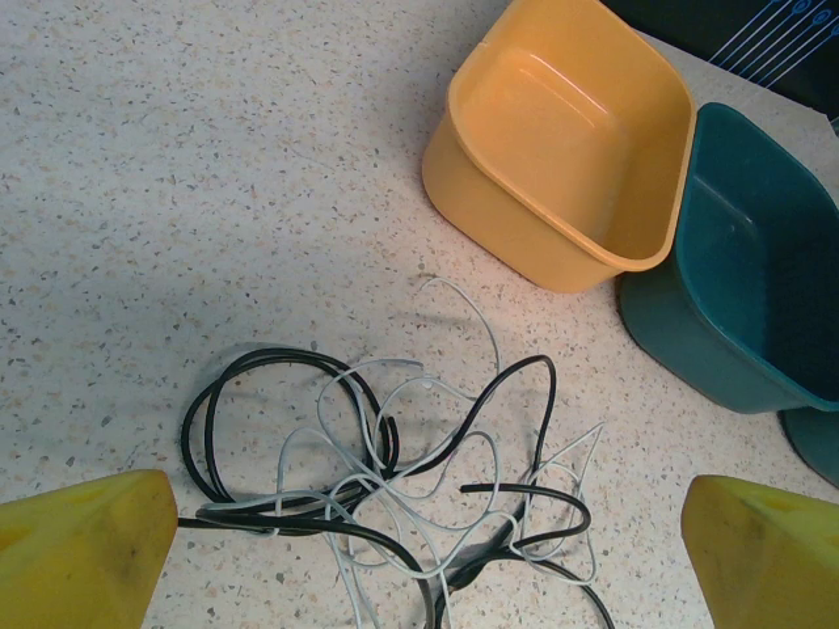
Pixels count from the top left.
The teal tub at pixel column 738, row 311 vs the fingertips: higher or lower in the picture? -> higher
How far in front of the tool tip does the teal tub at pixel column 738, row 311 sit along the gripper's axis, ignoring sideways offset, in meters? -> 0.311 meters
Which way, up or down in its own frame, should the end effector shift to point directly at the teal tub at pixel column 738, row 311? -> down
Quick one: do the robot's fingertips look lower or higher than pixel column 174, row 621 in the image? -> higher
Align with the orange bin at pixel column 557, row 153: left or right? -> right
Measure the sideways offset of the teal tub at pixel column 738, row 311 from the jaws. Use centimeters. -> 25.7 centimeters to the right
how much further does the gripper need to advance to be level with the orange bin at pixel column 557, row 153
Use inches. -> 13.8 inches
